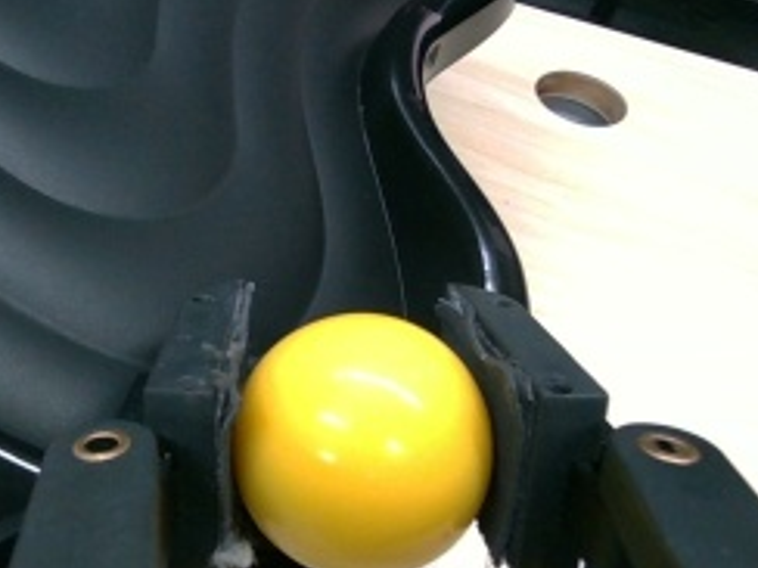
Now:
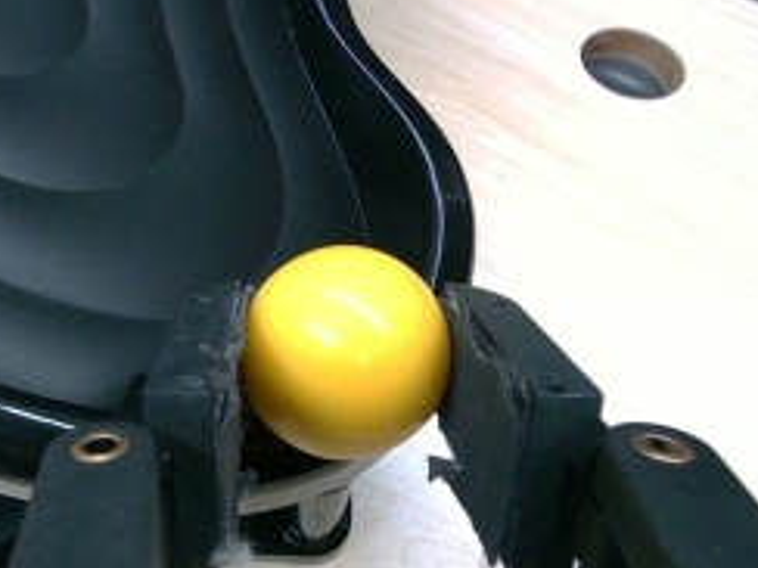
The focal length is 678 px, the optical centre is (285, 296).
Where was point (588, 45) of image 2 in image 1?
[538, 87]
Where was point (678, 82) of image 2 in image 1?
[621, 112]
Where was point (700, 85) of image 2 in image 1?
[640, 112]
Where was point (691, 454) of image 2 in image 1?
on the gripper
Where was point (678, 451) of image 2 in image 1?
on the gripper
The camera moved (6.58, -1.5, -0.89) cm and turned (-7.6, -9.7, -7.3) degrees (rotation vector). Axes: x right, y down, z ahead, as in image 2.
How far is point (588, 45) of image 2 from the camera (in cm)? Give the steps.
In image 1: (538, 87)
Lens distortion: small
With the camera's turn undone = (538, 87) rotated by (7.6, 9.7, 7.3) degrees = (732, 7)
Parallax in x = 732 - 588 = 144 px
Pixels from centre = 732 - 285 = 447 px
Depth = (focal length · move right - pixels from centre · move ahead) / parallax = (678 · 6.58 - 447 · (-0.89)) / 144 = (4461.24 - (-397.83)) / 144 = 4859.07 / 144 = 33.7 cm
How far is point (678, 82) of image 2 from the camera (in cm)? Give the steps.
In image 1: (621, 112)
Lens distortion: small
With the camera's turn undone = (621, 112) rotated by (7.6, 9.7, 7.3) degrees = (831, 44)
Parallax in x = 831 - 678 = 153 px
Pixels from centre = 831 - 285 = 546 px
Depth = (focal length · move right - pixels from centre · move ahead) / parallax = (678 · 6.58 - 546 · (-0.89)) / 153 = (4461.24 - (-485.94)) / 153 = 4947.18 / 153 = 32.3 cm
